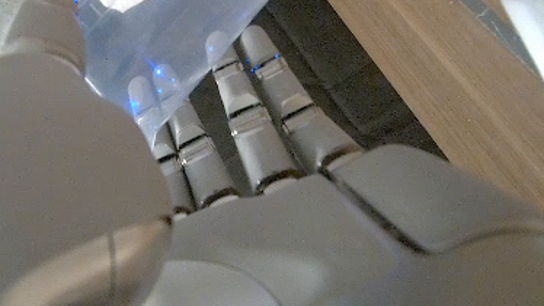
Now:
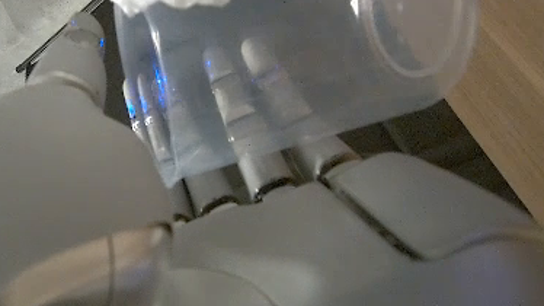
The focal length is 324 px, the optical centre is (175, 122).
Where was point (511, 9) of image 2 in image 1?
[417, 0]
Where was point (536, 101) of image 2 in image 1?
[442, 73]
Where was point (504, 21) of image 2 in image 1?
[414, 10]
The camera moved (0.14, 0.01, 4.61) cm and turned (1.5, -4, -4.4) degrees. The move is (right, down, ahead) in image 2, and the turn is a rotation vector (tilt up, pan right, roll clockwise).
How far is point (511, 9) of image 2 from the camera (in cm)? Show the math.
Match in image 1: (417, 0)
Lens distortion: small, but non-square pixels can throw off triangulation
Estimated depth ≈ 25.4 cm
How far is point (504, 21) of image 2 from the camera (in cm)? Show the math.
Match in image 1: (414, 10)
Lens distortion: small, but non-square pixels can throw off triangulation
Estimated depth ≈ 26.7 cm
